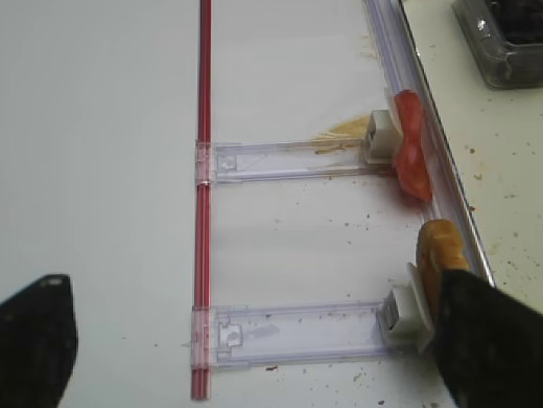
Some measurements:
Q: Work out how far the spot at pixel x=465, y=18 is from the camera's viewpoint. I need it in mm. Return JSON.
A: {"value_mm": 432}
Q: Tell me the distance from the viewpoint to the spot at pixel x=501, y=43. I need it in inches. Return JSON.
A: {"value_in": 14.7}
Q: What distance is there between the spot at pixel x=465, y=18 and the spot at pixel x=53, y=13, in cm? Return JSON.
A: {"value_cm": 35.4}
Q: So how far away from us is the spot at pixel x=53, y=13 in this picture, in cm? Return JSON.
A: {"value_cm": 44.4}
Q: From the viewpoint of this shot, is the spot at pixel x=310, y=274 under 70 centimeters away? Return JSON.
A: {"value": true}
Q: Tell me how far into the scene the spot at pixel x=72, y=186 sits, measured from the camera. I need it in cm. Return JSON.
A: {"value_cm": 35.5}
